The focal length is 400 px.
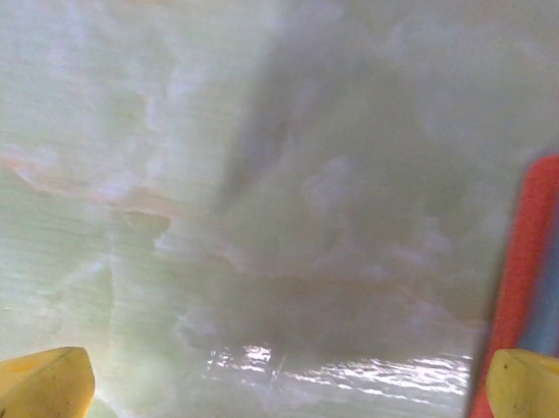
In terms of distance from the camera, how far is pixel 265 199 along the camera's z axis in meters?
0.10

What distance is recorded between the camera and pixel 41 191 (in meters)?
0.10

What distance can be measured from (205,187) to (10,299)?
0.199 ft

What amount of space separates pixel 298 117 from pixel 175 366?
0.07 metres

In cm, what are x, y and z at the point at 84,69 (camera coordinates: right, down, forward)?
(-4.8, -3.4, 9.9)

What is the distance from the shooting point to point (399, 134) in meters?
0.10

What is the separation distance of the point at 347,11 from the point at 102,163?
2.83 inches

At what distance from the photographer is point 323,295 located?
107mm

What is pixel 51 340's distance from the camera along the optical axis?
4.23 inches

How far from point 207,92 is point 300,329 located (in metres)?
0.07

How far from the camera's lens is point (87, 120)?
101mm

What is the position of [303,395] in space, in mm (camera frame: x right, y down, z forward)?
(7, 52, 110)

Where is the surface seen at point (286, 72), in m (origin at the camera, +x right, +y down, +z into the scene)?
(0.002, -0.034, 0.100)

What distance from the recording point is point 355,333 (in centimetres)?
10.8

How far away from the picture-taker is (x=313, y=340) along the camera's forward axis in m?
0.11

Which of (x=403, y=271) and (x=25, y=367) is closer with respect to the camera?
(x=25, y=367)

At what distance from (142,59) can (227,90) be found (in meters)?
0.02

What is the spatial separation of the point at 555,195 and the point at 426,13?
0.06 meters

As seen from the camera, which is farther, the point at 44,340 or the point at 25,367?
the point at 44,340

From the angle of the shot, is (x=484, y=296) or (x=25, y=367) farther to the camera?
(x=484, y=296)

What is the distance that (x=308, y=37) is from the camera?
0.325ft
